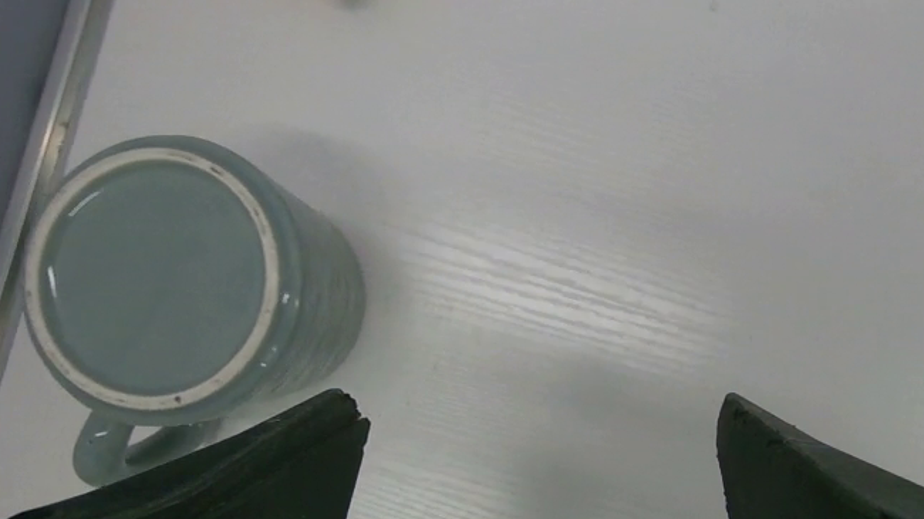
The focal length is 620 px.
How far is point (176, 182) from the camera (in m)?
0.21
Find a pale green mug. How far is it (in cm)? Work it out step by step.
Location: (159, 277)
Edges: (108, 148), (237, 407)
Span in the image = √((237 − 108)² + (407 − 148)²) = 289 px
Physical span ≈ 10.1 cm
Distance from the camera = focal length × physical span / span in the image = 620 × 10.1 / 289 = 21.7 cm
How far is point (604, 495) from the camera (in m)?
0.28
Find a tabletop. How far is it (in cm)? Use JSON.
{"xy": [798, 199], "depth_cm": 28.1}
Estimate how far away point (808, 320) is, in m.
0.28
